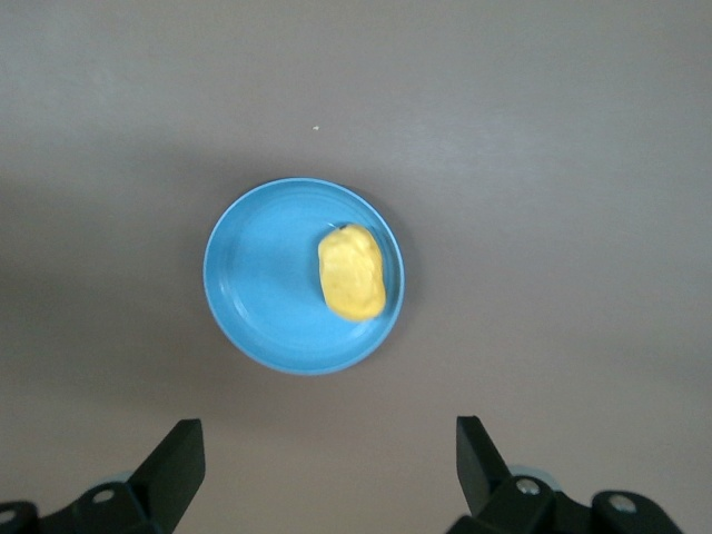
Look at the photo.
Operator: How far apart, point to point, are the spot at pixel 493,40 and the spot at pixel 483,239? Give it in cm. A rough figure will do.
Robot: About 18 centimeters
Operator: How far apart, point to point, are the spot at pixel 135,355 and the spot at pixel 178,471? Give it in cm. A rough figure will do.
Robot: About 40 centimeters
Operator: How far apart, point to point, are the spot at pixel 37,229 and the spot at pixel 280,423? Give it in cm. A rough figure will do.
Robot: About 33 centimeters
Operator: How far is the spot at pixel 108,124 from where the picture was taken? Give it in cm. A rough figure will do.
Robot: About 42 centimeters
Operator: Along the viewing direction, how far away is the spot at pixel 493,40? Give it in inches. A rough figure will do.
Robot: About 15 inches
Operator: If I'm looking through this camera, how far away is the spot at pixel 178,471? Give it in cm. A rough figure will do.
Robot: About 13 centimeters
